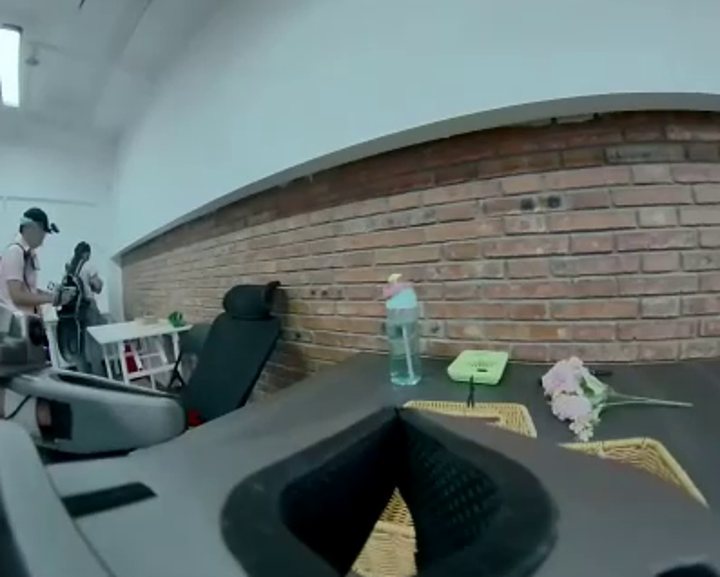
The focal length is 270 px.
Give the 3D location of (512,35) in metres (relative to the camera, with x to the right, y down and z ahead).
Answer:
(0.371, -0.661, 0.479)

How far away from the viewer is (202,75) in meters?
1.30

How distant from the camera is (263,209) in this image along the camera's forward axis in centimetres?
125.9

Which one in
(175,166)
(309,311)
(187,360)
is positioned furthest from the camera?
(187,360)

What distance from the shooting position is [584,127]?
51.4cm

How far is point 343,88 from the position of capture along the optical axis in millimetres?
786

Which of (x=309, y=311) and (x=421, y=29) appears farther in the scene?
(x=309, y=311)

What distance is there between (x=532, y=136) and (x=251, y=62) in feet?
4.20

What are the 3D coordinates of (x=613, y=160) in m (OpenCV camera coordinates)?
(0.644, -0.331, 0.485)

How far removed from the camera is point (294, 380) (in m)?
1.22

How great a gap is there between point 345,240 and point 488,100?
2.119ft

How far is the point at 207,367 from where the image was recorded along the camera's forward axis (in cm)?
113.0

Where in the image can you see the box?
[385, 541]

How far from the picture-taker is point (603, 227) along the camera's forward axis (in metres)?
0.53

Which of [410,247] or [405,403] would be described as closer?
[405,403]

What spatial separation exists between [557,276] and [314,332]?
0.89 metres

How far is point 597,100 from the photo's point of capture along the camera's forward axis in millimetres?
414

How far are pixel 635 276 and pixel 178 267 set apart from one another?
2.50m
